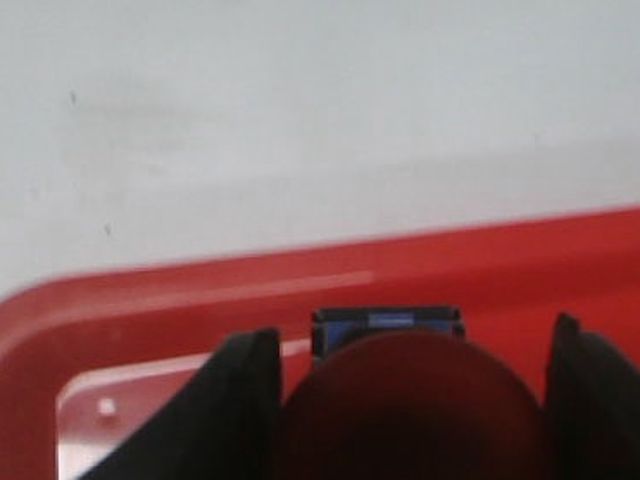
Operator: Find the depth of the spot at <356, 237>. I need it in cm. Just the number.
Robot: 26.9
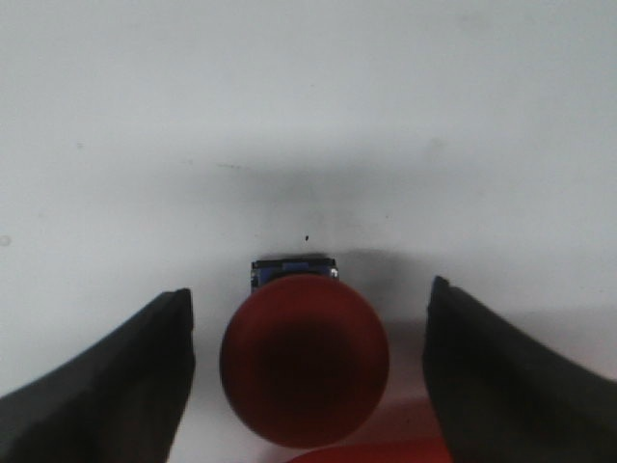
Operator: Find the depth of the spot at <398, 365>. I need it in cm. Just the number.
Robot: 18.4
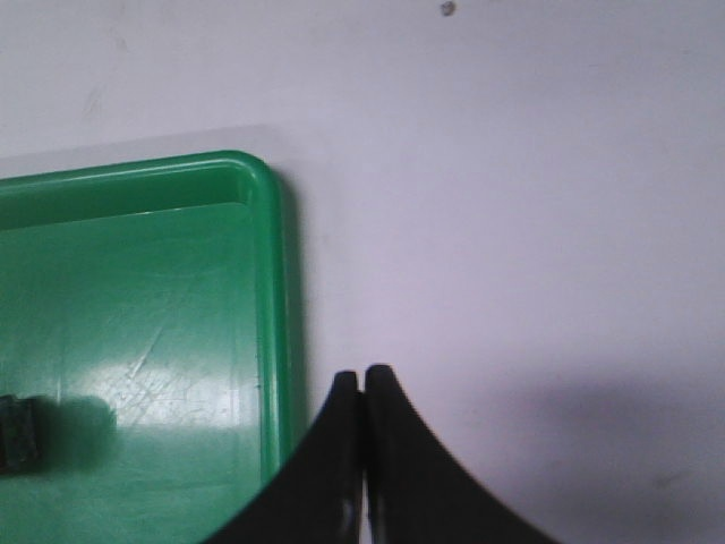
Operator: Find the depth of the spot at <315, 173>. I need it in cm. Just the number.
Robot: 32.1
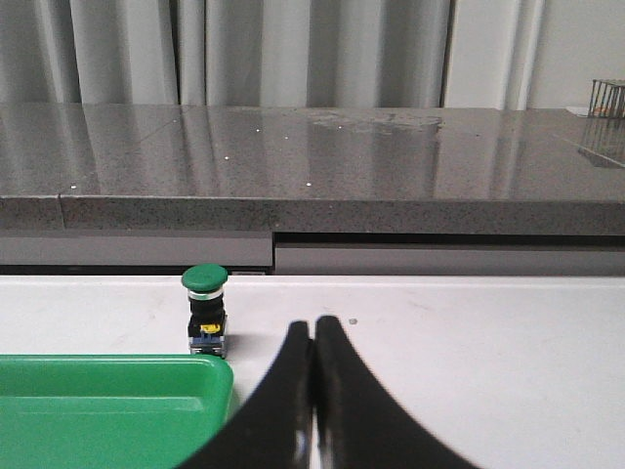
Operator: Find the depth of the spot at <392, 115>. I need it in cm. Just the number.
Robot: 101.4
